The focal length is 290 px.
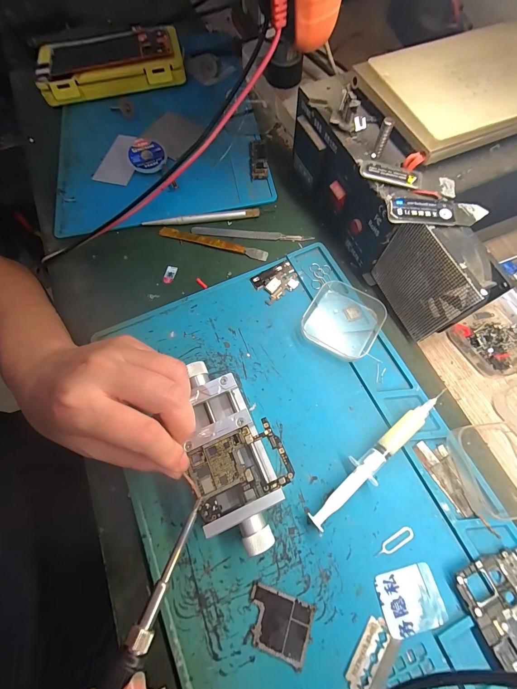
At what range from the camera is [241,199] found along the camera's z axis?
32.3 cm

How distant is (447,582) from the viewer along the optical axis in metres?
0.197

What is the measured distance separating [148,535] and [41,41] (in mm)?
637

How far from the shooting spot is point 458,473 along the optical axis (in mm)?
216

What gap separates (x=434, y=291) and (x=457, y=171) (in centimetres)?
9.2

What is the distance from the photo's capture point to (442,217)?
7.69 inches

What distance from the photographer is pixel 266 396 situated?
246mm

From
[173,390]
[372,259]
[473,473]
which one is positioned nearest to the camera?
[173,390]

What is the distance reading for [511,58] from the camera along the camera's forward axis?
0.229m

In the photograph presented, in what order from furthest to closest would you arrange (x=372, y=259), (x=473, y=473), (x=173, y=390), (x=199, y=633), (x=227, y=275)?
(x=227, y=275) → (x=372, y=259) → (x=473, y=473) → (x=199, y=633) → (x=173, y=390)

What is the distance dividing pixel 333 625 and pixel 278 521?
0.070m

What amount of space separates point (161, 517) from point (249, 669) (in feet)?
0.354

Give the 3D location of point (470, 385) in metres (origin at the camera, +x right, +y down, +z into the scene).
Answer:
(0.184, 0.036, 0.248)

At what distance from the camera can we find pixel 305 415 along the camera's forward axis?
0.240 metres

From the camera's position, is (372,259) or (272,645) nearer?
(272,645)

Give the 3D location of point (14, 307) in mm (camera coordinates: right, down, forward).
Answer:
(-217, -33, 255)

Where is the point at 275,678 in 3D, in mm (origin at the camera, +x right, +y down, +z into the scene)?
(11, 212, 181)

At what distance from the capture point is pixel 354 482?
0.210 m

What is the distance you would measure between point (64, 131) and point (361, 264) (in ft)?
1.327

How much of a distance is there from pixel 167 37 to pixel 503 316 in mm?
545

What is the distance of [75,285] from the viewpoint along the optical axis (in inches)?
11.61
